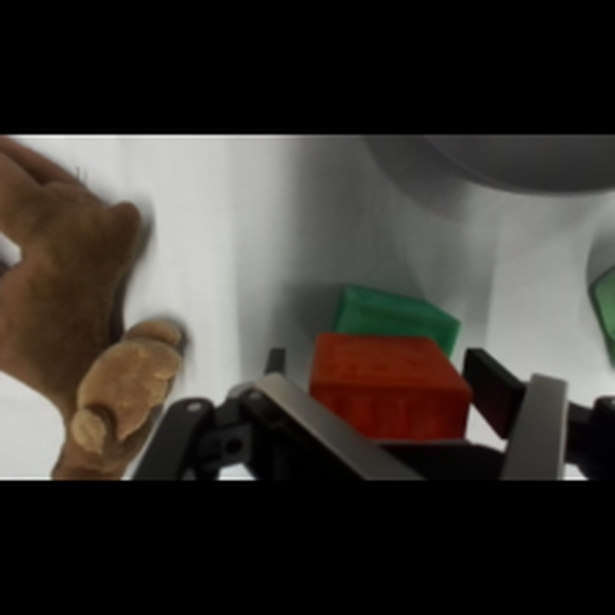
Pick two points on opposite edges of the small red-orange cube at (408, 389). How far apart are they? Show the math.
Physical size: about 5.4 cm
Edge pixels: (311, 384), (470, 393)
Size in pixels = sqrt((470 - 311)^2 + (393 - 384)^2) = 159 px
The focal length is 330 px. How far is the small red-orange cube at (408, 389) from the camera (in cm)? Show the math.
Depth = focal length * physical size / size in pixels = 330 * 5.4 / 159 = 11.2 cm
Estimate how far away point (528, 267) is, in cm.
20.5
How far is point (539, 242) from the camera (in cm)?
20.2
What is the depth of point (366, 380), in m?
0.117
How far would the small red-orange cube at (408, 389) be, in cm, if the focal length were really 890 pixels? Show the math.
Depth = focal length * physical size / size in pixels = 890 * 5.4 / 159 = 30.2 cm
